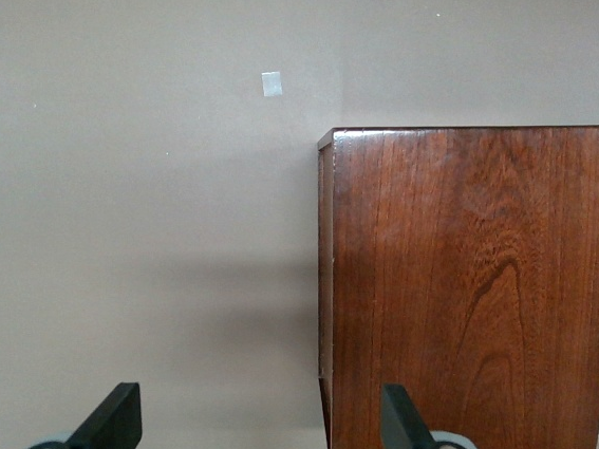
<question>Would you say the point at <491, 368> or the point at <158, 153> is farther from the camera?</question>
<answer>the point at <158, 153></answer>
<question>Looking at this photo, what's the depth of the point at <447, 59>? Answer in cm. Roughly is fine. Say it as you would aloud.</question>
<answer>fifty-four centimetres</answer>
<question>Let me check the distance from the point at <447, 59> to the point at <556, 67>. Answer in cm. Roughly is fine. Say it as you would aloud.</question>
<answer>fourteen centimetres</answer>
<question>How far away does the point at <337, 235> sit from the point where this was shot? Answer in cm. Roughly is fine. Say it as you would aloud.</question>
<answer>thirty-six centimetres</answer>
<question>The point at <158, 153> to the point at <543, 331>, how far? Answer in cm. Roughly is fine. Say it as you would aloud.</question>
<answer>forty-eight centimetres</answer>
<question>Estimate depth: the point at <556, 67>. Answer in cm. Roughly is fine. Say it as you would aloud.</question>
<answer>fifty-five centimetres</answer>
<question>Determine whether the point at <543, 331> is located at a distance greater than 60 centimetres from the camera.</question>
<answer>no</answer>
<question>Checking: how far is the point at <39, 212> from my camera right now? Answer in cm. Roughly is fine. Say it as you would aloud.</question>
<answer>fifty-five centimetres</answer>
